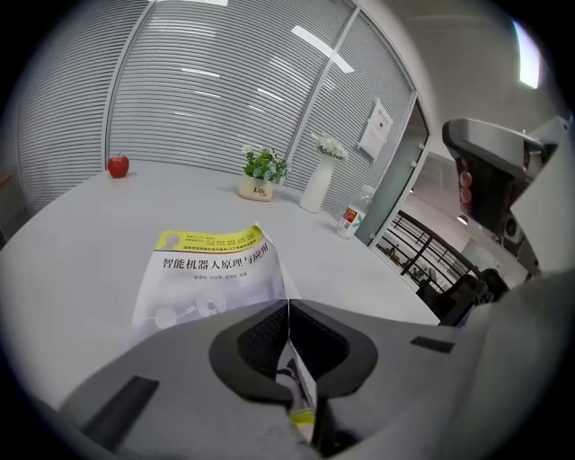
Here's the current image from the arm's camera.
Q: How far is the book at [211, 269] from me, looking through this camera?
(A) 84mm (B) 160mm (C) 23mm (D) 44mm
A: B
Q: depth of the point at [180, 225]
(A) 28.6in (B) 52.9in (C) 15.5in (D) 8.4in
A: D
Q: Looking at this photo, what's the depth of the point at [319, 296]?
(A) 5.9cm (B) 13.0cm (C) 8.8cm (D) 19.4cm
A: D
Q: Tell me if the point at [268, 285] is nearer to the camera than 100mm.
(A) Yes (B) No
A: B
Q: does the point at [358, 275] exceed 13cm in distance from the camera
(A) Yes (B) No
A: A
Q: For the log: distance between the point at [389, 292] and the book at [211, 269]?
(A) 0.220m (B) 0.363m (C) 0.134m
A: B
